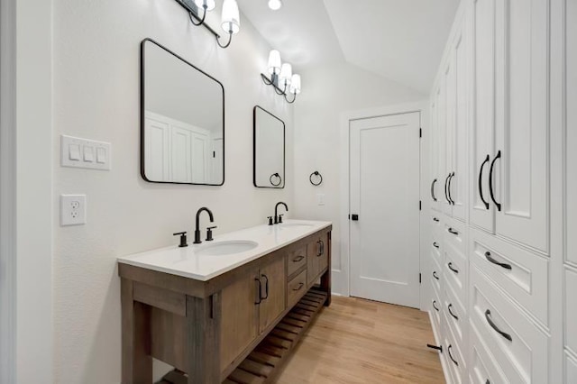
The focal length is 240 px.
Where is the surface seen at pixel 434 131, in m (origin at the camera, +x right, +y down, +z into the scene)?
(1.29, -0.54, 2.15)

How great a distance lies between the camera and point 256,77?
2.26 m

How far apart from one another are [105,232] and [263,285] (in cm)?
79

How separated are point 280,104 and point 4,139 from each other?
2.23 metres

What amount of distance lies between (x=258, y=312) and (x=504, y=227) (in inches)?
43.7

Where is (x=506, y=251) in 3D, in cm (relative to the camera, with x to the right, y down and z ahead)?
(70, 19, 78)

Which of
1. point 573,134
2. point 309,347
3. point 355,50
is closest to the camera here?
point 573,134

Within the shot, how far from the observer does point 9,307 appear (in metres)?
0.83

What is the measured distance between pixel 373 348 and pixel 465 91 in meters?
1.84

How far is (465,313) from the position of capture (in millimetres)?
1150

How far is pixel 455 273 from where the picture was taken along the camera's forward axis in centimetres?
137

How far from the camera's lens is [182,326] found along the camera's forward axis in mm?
1049

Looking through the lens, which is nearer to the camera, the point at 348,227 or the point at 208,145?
the point at 208,145

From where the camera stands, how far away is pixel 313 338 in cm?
198

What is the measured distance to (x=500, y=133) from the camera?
808mm

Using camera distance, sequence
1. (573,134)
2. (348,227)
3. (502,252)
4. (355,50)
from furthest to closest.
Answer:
(348,227)
(355,50)
(502,252)
(573,134)

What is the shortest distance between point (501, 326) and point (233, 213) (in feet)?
5.39

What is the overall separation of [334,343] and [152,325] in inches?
54.5

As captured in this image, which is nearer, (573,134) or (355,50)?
(573,134)

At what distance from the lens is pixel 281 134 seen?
2738 millimetres

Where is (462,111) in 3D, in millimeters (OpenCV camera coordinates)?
(907, -419, 1260)

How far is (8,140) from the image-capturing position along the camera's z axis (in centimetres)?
82

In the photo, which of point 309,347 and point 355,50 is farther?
point 355,50
